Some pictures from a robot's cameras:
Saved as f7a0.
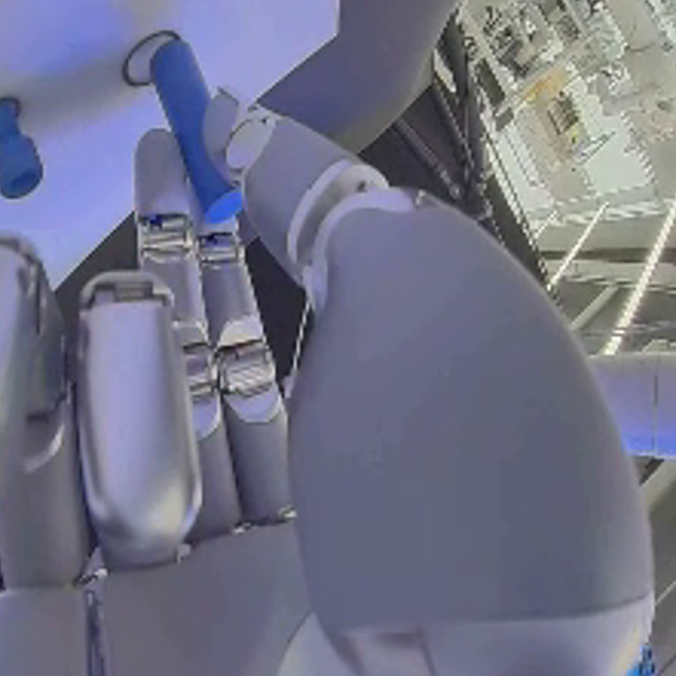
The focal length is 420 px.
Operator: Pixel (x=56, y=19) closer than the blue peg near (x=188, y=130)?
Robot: Yep
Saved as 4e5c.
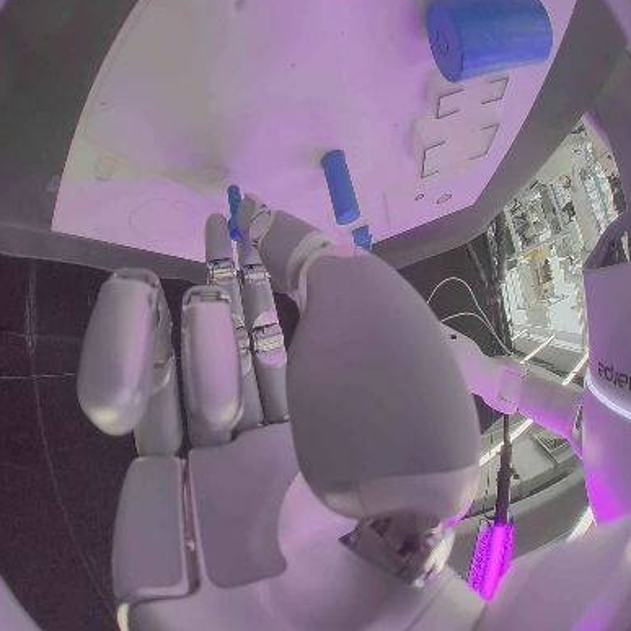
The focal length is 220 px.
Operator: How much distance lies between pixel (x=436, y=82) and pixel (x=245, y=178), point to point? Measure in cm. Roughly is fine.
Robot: 14 cm
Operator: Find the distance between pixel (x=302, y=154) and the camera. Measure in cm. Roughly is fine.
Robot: 14 cm
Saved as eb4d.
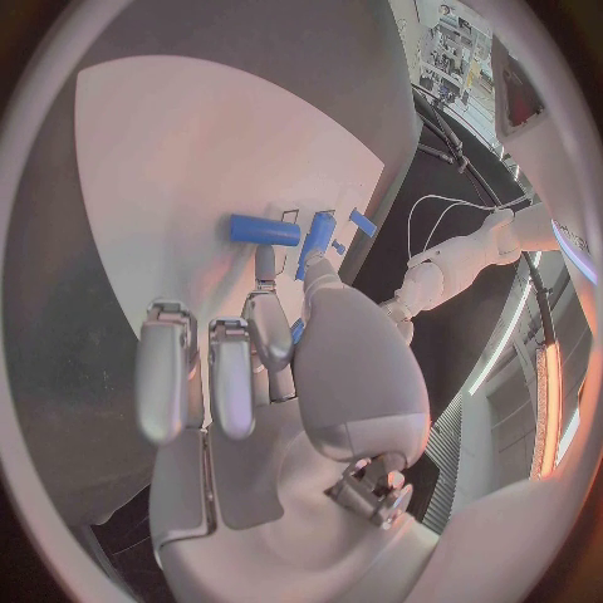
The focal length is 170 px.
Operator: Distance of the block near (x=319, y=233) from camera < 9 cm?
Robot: Nope
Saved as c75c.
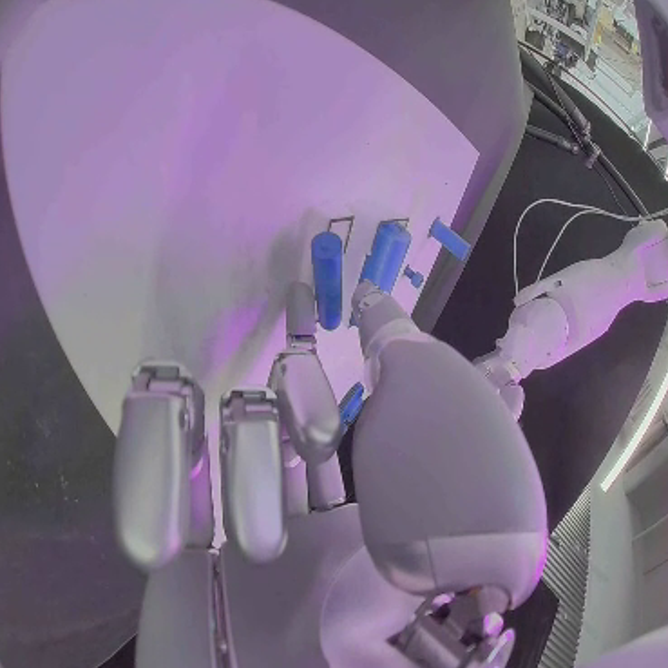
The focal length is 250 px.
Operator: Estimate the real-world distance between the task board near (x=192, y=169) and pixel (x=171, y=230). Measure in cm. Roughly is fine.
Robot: 2 cm
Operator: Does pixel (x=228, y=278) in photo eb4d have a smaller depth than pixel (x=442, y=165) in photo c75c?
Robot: Yep
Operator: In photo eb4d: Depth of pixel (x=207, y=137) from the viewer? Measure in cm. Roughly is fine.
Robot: 6 cm
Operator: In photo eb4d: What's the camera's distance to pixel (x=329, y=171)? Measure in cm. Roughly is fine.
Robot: 15 cm
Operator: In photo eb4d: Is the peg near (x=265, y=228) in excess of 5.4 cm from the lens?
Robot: Yep
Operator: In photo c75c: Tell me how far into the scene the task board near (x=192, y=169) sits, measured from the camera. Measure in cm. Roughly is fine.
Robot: 7 cm
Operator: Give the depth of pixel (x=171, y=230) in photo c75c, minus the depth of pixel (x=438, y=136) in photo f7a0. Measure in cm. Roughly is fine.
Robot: -59 cm
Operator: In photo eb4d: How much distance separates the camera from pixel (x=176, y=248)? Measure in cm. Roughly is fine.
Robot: 8 cm
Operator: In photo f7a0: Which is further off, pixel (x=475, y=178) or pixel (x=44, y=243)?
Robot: Pixel (x=475, y=178)
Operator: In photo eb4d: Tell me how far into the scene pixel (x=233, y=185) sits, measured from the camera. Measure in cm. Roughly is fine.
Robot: 9 cm
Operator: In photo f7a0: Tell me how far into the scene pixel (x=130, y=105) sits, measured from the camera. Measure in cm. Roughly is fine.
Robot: 13 cm
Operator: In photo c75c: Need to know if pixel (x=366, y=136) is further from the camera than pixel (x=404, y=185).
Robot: Nope
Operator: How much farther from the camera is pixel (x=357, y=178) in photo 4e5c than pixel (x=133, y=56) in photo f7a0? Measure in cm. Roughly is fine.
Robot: 7 cm
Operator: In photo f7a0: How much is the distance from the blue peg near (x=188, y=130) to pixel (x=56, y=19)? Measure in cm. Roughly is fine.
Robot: 5 cm
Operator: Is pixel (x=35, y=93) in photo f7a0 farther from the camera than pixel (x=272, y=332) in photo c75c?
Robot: Nope
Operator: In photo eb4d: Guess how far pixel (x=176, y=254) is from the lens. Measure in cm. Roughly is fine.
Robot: 8 cm
